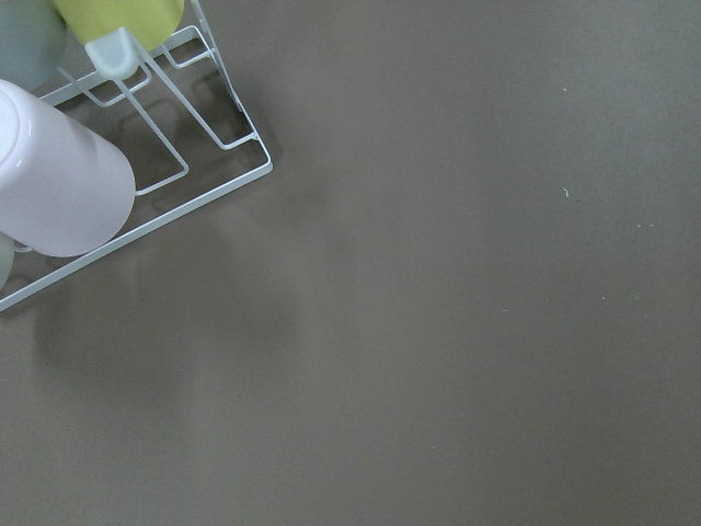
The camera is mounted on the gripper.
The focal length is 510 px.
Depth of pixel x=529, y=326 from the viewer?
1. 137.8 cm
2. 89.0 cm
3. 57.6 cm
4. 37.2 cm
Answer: 4
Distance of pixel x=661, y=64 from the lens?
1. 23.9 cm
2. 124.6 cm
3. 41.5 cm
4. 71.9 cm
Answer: 3
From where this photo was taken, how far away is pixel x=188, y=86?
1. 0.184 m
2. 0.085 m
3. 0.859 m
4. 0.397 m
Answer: 4
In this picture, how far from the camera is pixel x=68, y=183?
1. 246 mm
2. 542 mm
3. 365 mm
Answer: 1
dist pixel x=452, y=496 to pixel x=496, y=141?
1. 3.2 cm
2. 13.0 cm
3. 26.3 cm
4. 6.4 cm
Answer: 3
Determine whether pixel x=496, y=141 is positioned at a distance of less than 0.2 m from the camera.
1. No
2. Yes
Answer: 1
